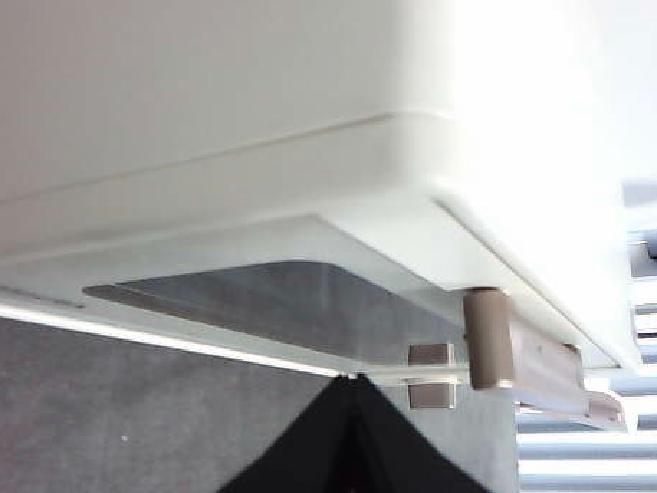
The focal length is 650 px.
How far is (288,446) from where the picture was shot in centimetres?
9.8

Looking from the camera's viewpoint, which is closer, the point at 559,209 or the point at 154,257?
the point at 154,257

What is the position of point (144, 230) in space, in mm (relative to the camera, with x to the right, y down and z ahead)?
(-37, -3, 133)

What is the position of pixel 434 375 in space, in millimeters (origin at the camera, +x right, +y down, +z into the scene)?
(66, 81, 402)

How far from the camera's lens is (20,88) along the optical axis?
159mm

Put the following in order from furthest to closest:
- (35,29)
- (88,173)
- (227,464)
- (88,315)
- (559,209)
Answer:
(227,464)
(88,315)
(559,209)
(35,29)
(88,173)

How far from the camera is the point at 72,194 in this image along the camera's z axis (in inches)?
5.53

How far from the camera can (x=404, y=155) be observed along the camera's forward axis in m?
0.10

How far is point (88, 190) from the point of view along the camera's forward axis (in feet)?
0.45

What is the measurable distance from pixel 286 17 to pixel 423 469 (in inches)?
3.21

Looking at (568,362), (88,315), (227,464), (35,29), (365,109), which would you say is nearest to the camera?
(365,109)

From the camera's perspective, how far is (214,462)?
0.35m

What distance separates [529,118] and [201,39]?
0.263 ft

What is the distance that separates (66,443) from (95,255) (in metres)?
0.16

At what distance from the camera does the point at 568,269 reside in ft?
0.63

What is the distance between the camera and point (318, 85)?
0.371 feet

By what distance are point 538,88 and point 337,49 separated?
0.08m

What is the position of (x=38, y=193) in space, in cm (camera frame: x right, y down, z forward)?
(-6.4, -1.2, 14.6)

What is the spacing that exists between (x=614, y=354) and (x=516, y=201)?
0.19m

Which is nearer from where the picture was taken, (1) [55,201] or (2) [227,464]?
(1) [55,201]

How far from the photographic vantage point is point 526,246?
14.6 centimetres

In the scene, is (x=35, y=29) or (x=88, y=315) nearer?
(x=35, y=29)

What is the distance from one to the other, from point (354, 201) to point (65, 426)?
8.46 inches
